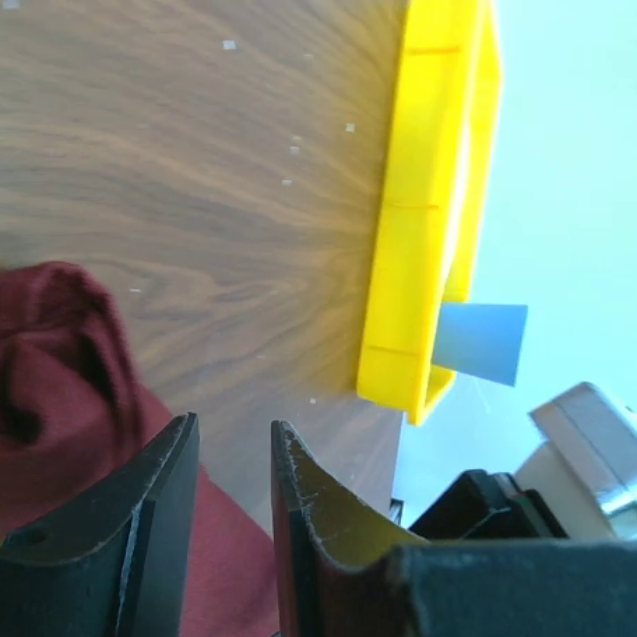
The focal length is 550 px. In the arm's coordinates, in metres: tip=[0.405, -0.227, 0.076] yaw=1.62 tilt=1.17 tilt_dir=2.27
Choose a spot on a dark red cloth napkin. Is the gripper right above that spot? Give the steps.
Dark red cloth napkin: pixel (20, 401)
Spot straight below the gripper: (139, 408)
Error right in the image ≈ -0.035 m
Error up in the image ≈ 0.013 m
Image right, in the arm's axes = (cos(yaw), sin(yaw)) = (cos(1.62), sin(1.62)) = (-0.049, 0.999)
Image up, in the arm's axes = (-sin(yaw), cos(yaw)) = (-0.999, -0.049)
Move = error right · image right + error up · image up = -0.035 · (-0.049, 0.999) + 0.013 · (-0.999, -0.049) = (-0.011, -0.036) m
Target = tip + move = (0.405, -0.227) + (-0.011, -0.036) = (0.394, -0.263) m
Length of the move = √((-0.011)² + (-0.036)²) = 0.038 m
Lined up (within 0.02 m)? 0.038 ≥ 0.02, so no
